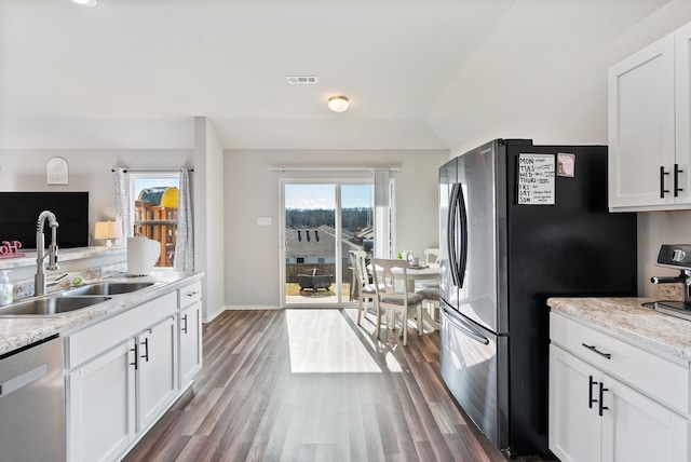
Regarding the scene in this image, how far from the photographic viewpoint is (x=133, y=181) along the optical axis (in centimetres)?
534

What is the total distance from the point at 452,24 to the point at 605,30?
976 mm

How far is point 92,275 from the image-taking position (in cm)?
253

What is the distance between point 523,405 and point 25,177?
7.04m

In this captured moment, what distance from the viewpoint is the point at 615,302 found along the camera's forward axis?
67.6 inches

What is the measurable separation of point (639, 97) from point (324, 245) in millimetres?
4214

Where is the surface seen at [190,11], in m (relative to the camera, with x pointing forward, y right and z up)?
(2.46, -1.11, 1.57)

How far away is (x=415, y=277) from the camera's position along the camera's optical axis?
396 cm

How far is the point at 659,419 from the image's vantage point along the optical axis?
1179 millimetres

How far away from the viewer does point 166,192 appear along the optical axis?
5.31 meters

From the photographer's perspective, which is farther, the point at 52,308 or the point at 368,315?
the point at 368,315

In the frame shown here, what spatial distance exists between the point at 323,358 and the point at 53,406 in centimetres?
223

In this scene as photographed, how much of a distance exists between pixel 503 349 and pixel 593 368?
440mm

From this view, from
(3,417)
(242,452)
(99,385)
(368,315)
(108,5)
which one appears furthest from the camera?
(368,315)

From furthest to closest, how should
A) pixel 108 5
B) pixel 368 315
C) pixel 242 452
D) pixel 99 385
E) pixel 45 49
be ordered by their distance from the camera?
1. pixel 368 315
2. pixel 45 49
3. pixel 108 5
4. pixel 242 452
5. pixel 99 385

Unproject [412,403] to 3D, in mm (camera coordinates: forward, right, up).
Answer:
(2447, 479, -1221)

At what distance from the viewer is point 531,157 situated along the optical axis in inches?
73.0

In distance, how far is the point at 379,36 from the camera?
2.76m

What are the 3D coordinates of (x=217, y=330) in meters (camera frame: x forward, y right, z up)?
(4.16, -1.54, -1.21)

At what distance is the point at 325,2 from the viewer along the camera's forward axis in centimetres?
239

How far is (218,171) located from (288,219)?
48.3 inches

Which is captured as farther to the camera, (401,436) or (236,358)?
(236,358)
